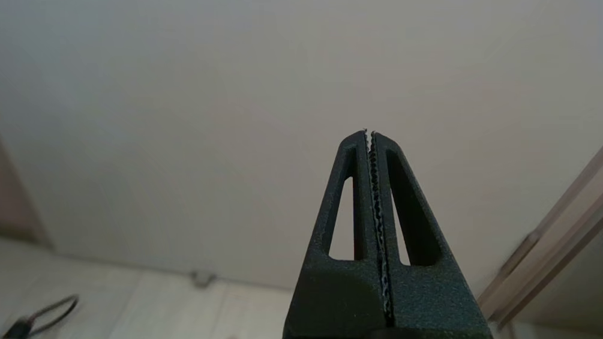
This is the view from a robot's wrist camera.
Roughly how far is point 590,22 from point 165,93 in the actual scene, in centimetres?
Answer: 53.4 cm
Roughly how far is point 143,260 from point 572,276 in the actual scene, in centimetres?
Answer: 84.3 cm
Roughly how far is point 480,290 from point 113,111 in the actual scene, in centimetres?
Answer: 74.7 cm
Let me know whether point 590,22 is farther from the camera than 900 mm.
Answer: Nope
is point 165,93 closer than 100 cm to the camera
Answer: Yep
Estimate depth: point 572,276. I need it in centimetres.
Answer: 66.3 cm
